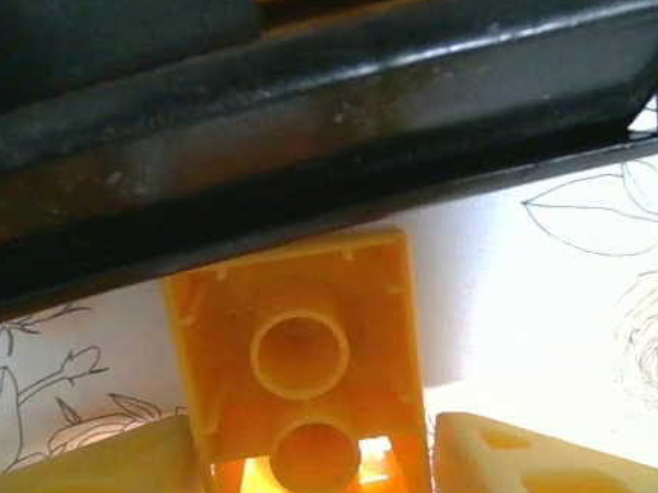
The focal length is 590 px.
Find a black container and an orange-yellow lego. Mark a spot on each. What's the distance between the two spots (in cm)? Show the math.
Black container: at (279, 117), depth ≈ 5.0 cm
Orange-yellow lego: at (303, 344), depth ≈ 8.5 cm
Difference across the image ≈ 2.6 cm
Depth difference = 8.5 − 5.0 = 3.5 cm
Total distance = √(difference across the image² + depth difference²) = √(2.6² + 3.5²) = 4.4 cm
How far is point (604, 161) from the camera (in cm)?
6.5
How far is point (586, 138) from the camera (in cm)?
6.2
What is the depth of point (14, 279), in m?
0.060
